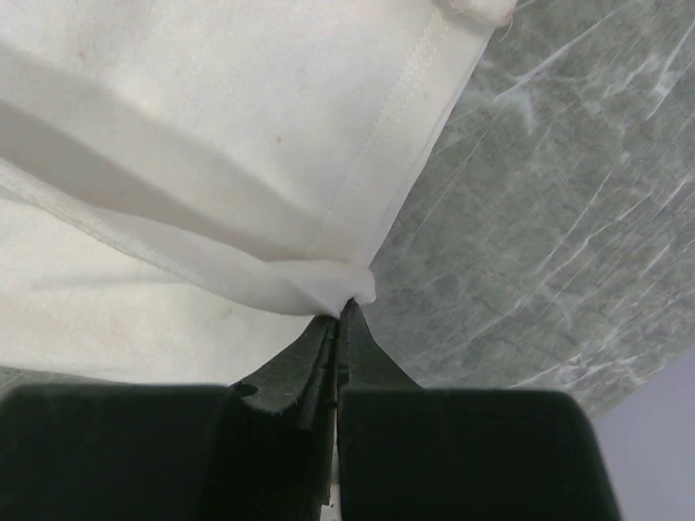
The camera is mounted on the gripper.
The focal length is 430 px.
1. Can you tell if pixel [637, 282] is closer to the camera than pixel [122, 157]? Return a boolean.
false
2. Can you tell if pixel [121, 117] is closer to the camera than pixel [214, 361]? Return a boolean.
true
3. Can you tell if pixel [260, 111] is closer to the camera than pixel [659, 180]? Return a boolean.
true
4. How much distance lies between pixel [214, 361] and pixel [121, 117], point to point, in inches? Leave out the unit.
3.8
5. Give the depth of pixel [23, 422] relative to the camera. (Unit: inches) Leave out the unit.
1.3
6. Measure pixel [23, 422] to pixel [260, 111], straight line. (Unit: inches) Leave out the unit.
4.5
